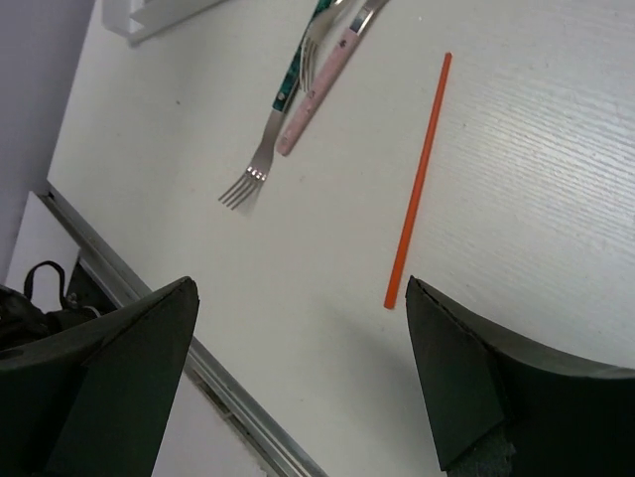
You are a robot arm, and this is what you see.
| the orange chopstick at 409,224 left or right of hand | right |
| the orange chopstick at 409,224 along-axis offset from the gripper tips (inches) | 4.4 |
